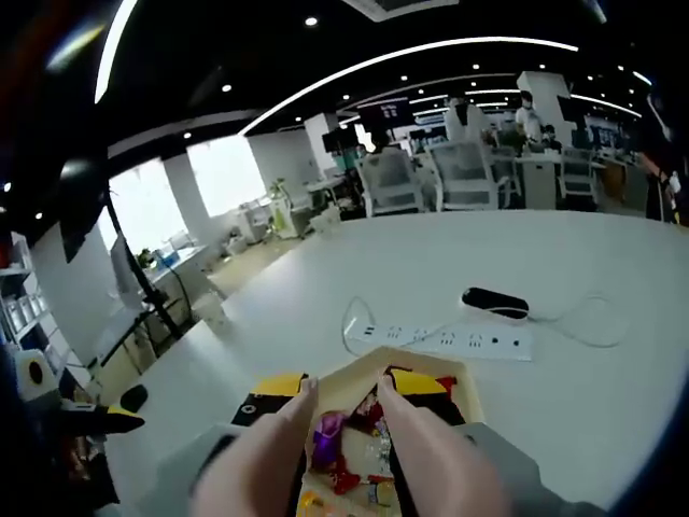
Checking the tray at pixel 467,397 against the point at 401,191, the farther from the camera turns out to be the point at 401,191.
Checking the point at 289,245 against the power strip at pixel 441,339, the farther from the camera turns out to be the point at 289,245.
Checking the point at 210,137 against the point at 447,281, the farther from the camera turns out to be the point at 210,137.
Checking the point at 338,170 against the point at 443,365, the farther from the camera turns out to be the point at 338,170.
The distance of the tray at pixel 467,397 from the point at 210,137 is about 582.2 centimeters.
